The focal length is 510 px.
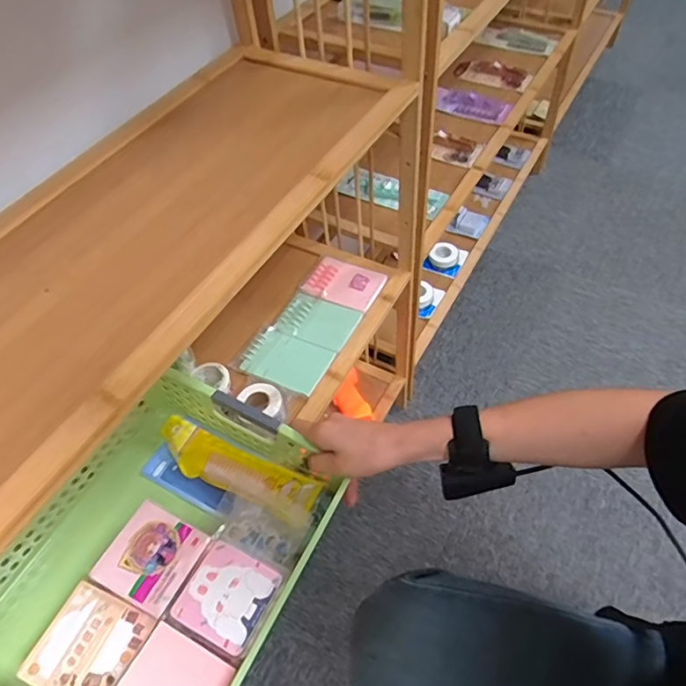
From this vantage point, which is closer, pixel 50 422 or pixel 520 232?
pixel 50 422

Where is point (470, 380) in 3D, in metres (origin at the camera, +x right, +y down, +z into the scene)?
(0.281, 0.083, 1.116)

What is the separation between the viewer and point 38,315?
14.98 inches

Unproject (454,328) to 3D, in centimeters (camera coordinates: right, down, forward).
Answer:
(26.8, -3.3, 121.8)

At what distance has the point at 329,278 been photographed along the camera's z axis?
75.7cm

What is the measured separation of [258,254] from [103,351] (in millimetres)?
128

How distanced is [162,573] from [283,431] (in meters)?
0.164

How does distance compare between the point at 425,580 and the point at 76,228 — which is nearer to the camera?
the point at 76,228

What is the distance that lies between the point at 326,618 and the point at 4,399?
2.254 feet

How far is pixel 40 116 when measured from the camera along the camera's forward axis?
0.559 meters

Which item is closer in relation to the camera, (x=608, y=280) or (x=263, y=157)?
(x=263, y=157)

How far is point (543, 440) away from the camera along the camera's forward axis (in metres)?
0.426

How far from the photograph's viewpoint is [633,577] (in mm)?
849

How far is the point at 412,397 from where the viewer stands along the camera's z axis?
1.104 metres

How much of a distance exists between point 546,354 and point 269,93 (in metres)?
0.865

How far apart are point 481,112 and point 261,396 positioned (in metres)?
0.796

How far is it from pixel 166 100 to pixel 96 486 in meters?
0.412

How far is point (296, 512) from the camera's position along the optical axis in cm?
50.2

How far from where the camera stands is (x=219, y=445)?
0.576m

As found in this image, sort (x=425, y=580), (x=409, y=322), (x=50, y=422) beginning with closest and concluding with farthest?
1. (x=50, y=422)
2. (x=425, y=580)
3. (x=409, y=322)

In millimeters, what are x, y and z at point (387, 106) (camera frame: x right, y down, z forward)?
(44, -229, 501)

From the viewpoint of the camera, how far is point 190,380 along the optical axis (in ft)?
1.776

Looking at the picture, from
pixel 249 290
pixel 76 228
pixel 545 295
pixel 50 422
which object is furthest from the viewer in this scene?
pixel 545 295
